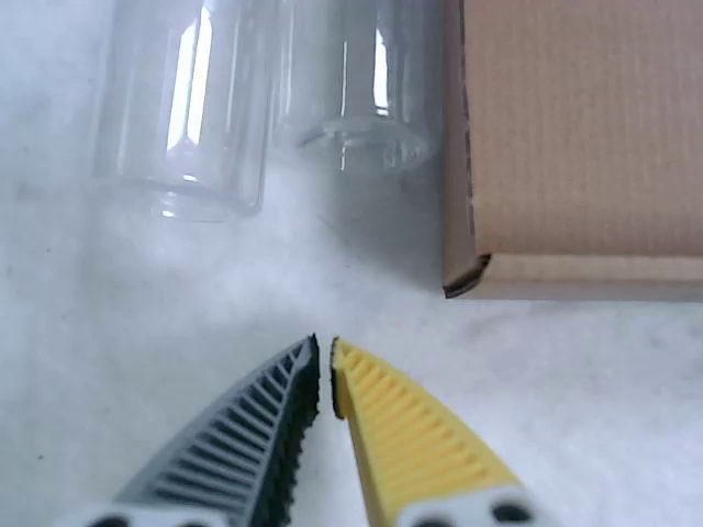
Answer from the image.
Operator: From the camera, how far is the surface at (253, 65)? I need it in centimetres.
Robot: 16.5
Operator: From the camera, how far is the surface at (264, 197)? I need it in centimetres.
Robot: 16.1
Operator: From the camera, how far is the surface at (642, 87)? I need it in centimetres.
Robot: 15.2
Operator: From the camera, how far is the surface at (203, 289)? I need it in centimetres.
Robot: 15.6
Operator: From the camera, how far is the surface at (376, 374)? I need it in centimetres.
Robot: 11.4
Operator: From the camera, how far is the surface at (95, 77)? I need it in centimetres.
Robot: 16.5
